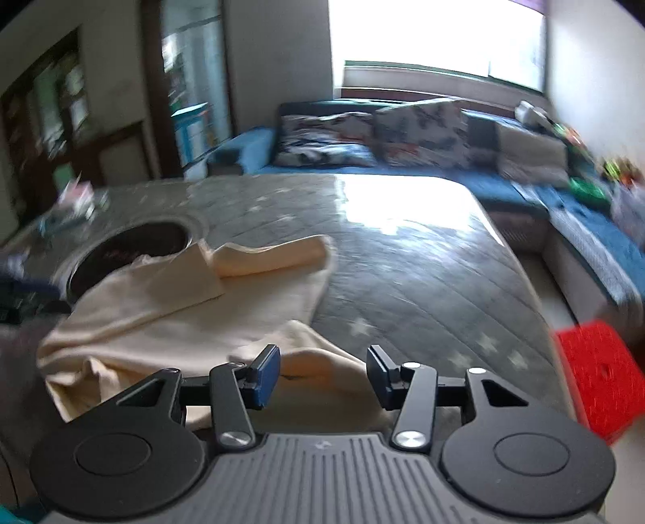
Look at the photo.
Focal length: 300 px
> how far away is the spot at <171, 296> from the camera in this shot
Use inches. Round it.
Estimated at 12 in.
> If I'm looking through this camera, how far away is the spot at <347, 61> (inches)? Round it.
Approximately 86 in.
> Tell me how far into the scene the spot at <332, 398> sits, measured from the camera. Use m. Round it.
Around 0.20 m.
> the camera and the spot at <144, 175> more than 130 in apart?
No.
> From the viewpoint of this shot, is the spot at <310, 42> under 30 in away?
No.
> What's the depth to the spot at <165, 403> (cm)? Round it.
It's roughly 7 cm from the lens.
